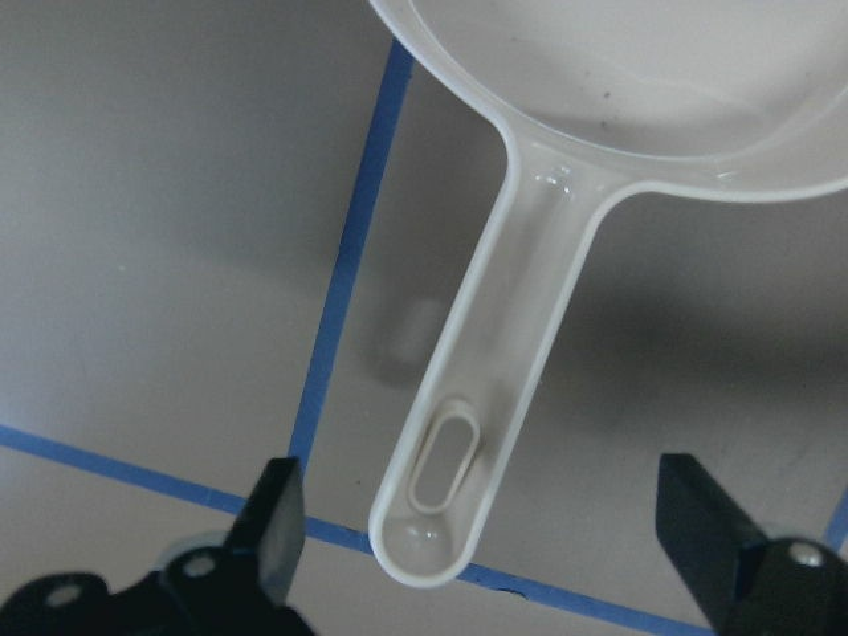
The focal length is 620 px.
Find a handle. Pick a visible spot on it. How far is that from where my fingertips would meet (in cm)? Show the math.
Where the fingertips would meet: pixel (479, 466), depth ≈ 15.9 cm
Handle: pixel (431, 484), depth ≈ 26.9 cm
Ahead = object depth − fingertip depth = 26.9 − 15.9 = 11.0 cm
Right of the fingertips ≈ -1.3 cm
Down from the fingertips ≈ 3.4 cm
Straight-line distance = √(ahead² + right² + down²) = √(11.0² + (-1.3)² + 3.4²) = 11.6 cm
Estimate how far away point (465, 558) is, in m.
0.168
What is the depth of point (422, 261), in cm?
24.9
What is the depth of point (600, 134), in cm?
23.4
